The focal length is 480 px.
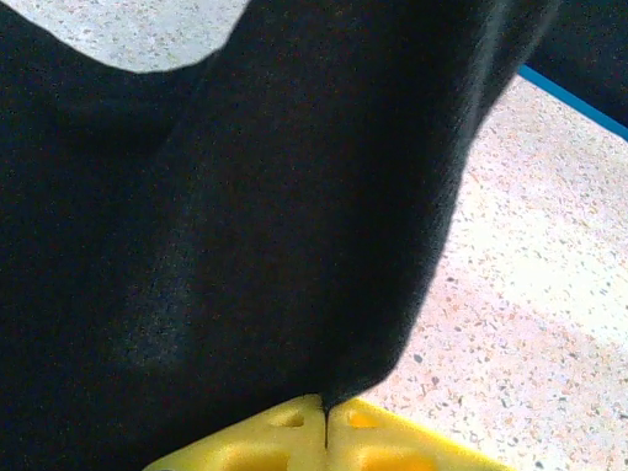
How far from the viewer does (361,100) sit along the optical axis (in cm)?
8.6

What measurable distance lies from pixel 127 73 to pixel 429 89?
19.2 cm

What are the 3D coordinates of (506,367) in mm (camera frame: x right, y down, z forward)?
(80, 55, 196)

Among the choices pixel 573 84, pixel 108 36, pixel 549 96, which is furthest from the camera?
pixel 573 84

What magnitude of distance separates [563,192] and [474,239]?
0.111 meters

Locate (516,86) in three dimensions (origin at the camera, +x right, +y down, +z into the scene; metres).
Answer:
(0.172, -0.126, 0.406)

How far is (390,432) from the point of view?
0.241 feet

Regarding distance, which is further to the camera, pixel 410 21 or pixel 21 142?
pixel 21 142

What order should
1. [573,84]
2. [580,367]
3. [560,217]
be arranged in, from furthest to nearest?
[573,84]
[560,217]
[580,367]

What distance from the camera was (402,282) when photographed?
0.087 meters

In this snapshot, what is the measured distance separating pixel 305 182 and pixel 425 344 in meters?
0.119

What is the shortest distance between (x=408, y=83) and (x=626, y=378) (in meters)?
0.209

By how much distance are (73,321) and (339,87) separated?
102mm

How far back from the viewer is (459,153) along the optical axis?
80 mm

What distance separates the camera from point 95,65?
22.4cm

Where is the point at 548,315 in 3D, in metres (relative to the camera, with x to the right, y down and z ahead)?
(0.113, 0.038, 0.227)

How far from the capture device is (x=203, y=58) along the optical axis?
26.3 centimetres

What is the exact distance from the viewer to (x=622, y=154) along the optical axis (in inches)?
15.51

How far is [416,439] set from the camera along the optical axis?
0.234ft

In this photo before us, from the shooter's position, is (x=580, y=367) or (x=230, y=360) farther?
(x=580, y=367)

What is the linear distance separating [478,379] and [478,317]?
31 mm

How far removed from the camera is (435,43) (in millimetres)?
78
